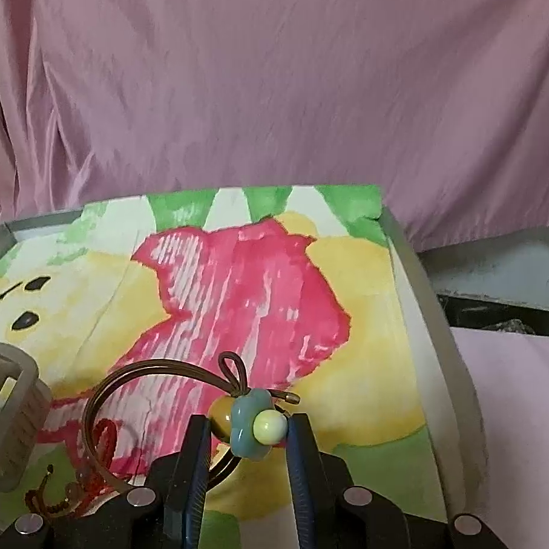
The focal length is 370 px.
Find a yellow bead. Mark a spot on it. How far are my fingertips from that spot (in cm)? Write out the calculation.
Where the fingertips would meet: pixel (246, 433), depth ≈ 12.9 cm
Yellow bead: pixel (218, 413), depth ≈ 12.5 cm
Forward = object depth − fingertip depth = 12.5 − 12.9 = -0.4 cm
Right of the fingertips ≈ -1.0 cm
Down from the fingertips ≈ -0.8 cm
Distance = √(forward² + right² + down²) = √((-0.4)² + (-1.0)² + (-0.8)²) = 1.3 cm
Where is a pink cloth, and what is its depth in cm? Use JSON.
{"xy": [416, 60], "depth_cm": 59.5}
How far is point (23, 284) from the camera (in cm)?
26.3
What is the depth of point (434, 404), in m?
0.144
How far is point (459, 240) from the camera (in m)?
0.827
